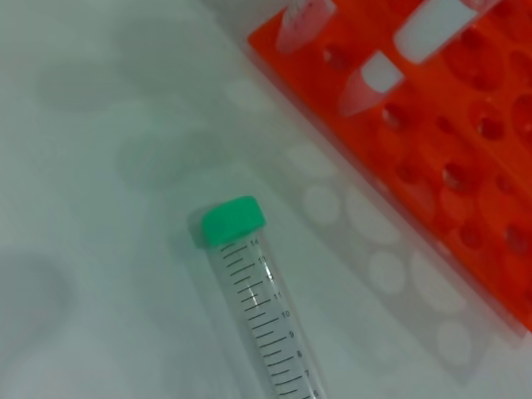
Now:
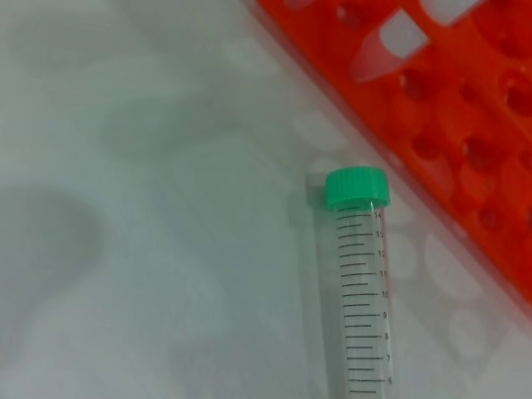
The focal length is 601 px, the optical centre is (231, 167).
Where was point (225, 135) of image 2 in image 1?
[228, 165]
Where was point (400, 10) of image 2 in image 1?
[378, 51]
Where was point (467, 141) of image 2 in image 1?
[446, 166]
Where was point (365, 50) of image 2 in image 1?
[350, 88]
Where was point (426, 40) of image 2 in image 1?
[402, 77]
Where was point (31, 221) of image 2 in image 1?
[57, 244]
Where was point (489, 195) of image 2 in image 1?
[469, 215]
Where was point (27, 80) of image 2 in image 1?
[51, 120]
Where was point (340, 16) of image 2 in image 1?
[326, 58]
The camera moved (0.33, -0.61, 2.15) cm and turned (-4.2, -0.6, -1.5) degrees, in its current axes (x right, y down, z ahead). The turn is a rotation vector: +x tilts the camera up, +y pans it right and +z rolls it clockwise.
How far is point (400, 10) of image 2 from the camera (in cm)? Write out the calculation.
Match in image 1: (378, 51)
Lens distortion: small
With the camera's turn undone = (378, 51) rotated by (4.2, 0.6, 1.5) degrees = (391, 8)
Disparity in x = 391 - 400 = -9 px, too small to triangulate
Depth by eye ≈ 18.4 cm
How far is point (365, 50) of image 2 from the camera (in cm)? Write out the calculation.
Match in image 1: (350, 88)
Lens distortion: small
With the camera's turn undone = (350, 88) rotated by (4.2, 0.6, 1.5) degrees = (361, 46)
Disparity in x = 361 - 365 = -4 px, too small to triangulate
Depth by eye ≈ 20.5 cm
